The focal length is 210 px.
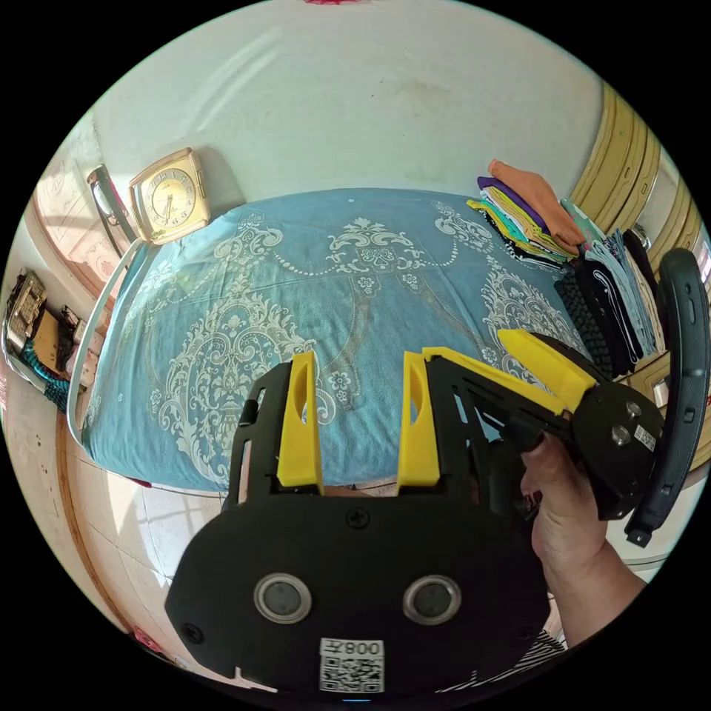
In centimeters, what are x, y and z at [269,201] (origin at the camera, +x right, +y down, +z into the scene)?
(-42.7, -76.5, 76.4)

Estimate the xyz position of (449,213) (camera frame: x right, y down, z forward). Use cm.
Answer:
(41.8, -68.5, 76.3)

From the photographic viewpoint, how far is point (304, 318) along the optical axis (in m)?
0.506

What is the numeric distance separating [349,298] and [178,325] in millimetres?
534

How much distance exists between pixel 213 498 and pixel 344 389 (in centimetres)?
111.9

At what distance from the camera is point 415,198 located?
800 millimetres

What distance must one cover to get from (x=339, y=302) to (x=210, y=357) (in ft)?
1.201

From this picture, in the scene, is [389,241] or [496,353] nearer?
[496,353]

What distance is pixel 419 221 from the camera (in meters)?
0.707

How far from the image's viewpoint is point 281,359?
17.98 inches

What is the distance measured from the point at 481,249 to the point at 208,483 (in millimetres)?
1125

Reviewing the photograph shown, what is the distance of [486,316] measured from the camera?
0.525m

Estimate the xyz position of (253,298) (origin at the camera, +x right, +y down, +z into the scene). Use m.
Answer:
(-0.300, -0.182, 0.531)

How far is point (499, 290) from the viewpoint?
1.875 feet

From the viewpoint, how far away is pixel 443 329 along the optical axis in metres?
0.503

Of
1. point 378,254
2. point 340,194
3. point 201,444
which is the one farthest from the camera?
point 340,194

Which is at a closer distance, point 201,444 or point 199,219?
point 201,444

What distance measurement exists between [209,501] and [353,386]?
1.174 meters

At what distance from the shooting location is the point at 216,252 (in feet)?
2.033

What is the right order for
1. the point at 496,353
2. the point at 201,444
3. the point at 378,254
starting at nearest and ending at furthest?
the point at 201,444
the point at 496,353
the point at 378,254

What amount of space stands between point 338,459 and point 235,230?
92.0 cm

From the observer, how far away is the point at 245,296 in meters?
0.533

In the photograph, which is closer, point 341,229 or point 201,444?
point 201,444
